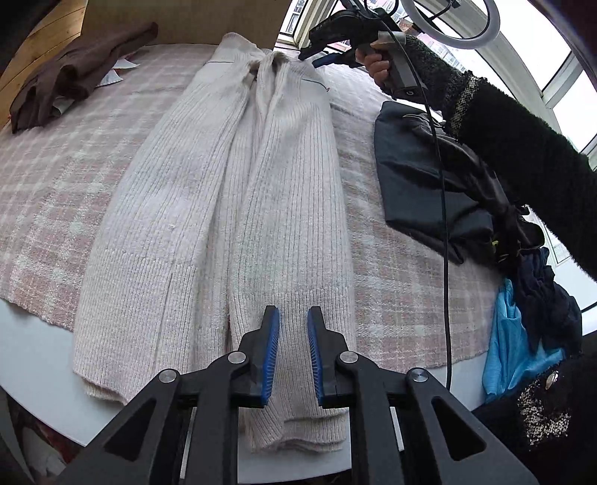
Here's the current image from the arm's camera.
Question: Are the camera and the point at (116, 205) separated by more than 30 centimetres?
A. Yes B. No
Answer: B. No

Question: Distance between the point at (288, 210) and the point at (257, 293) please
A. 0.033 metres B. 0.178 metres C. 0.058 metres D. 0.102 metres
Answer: C. 0.058 metres

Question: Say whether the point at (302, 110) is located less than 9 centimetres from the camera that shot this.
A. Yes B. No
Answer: B. No

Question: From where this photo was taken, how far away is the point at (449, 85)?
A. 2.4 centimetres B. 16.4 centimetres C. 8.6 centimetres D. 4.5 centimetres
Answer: B. 16.4 centimetres

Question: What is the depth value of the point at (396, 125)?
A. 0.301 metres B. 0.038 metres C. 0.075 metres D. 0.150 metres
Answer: A. 0.301 metres

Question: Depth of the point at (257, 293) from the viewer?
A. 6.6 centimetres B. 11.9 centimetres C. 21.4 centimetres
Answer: B. 11.9 centimetres

